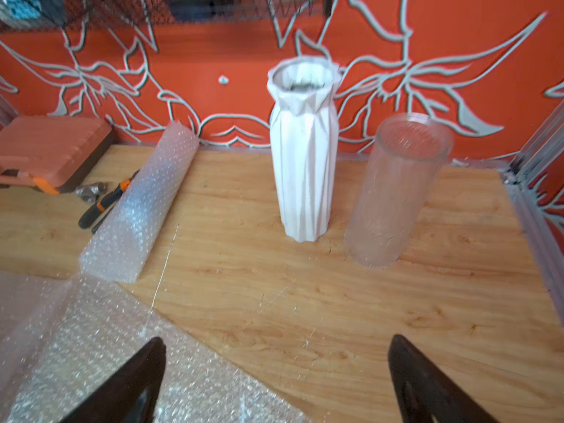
Operator: Is the bubble wrap at (113, 257)'s pixel x-coordinate less than half the image width?
Robot: Yes.
Operator: If the image centre were the origin and the x-axis pointed right, would the bubble wrap at (113, 257)'s x value be negative or positive?
Robot: Negative.
